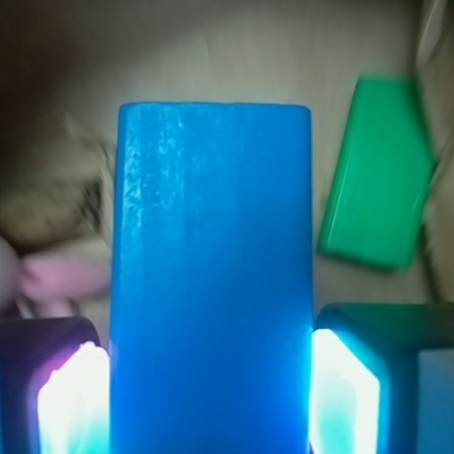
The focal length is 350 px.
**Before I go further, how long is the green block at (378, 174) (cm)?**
6.3 centimetres

